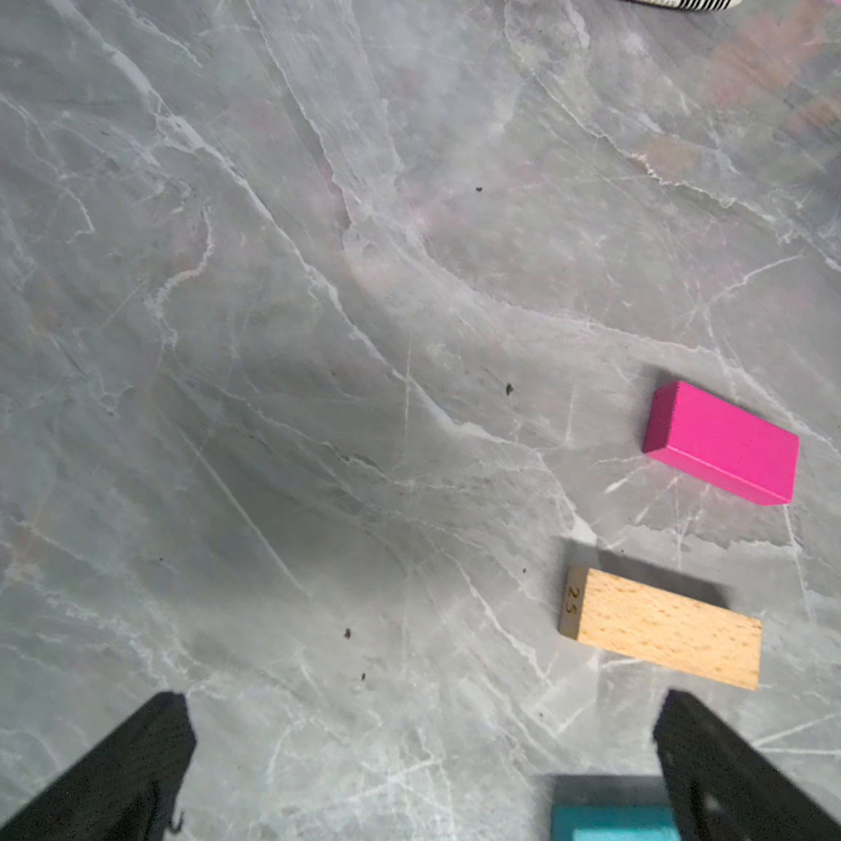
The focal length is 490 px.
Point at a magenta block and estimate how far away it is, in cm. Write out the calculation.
Location: (704, 438)
Edge pixels: (650, 412), (795, 476)
Span in the image = √((795 - 650)² + (476 - 412)²) = 158 px
Physical span ≈ 6.4 cm
Distance = focal length × physical span / span in the image = 490 × 6.4 / 158 = 19.8 cm
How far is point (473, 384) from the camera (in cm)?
19.3
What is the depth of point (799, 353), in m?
0.234
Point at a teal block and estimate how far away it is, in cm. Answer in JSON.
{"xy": [602, 839], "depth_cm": 16.3}
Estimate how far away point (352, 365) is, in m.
0.184
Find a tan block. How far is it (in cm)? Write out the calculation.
Location: (626, 617)
Edge pixels: (564, 598), (760, 658)
Span in the image = √((760 - 564)² + (658 - 598)²) = 205 px
Physical span ≈ 7.8 cm
Distance = focal length × physical span / span in the image = 490 × 7.8 / 205 = 18.6 cm
